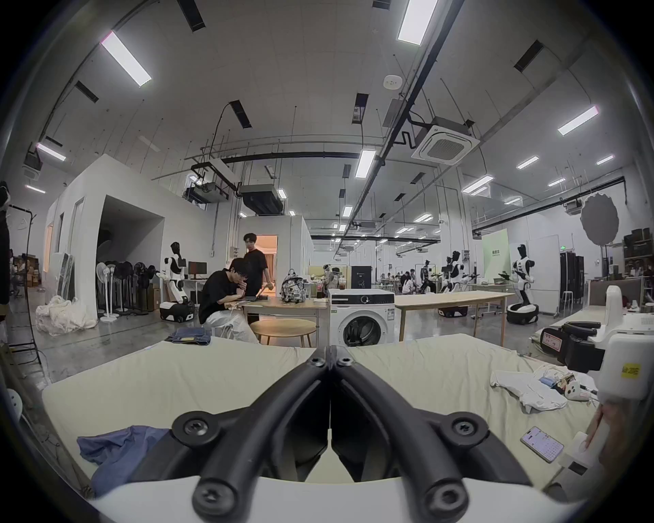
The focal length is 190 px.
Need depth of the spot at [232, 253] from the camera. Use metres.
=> It's about 6.106 m away.
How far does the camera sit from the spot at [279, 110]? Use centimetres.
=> Roughly 407.8 cm from the viewpoint.
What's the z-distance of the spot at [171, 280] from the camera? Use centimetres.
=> Roughly 297.0 cm.
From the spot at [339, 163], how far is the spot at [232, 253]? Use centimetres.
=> roughly 517.2 cm
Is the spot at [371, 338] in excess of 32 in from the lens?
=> yep
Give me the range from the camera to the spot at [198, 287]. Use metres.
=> About 4.971 m.
